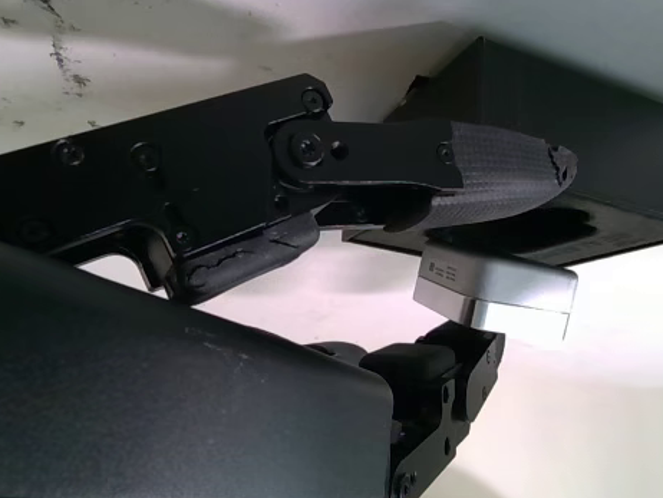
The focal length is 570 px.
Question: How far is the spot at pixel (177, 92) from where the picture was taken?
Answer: Maybe 185 millimeters.

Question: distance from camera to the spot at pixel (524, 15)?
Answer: Roughly 139 millimeters.

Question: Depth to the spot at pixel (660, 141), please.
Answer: 154 millimeters, roughly.

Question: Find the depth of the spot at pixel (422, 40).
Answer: It's roughly 151 millimeters from the lens.

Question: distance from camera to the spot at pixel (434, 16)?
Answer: The camera is 142 millimeters from the spot at pixel (434, 16).

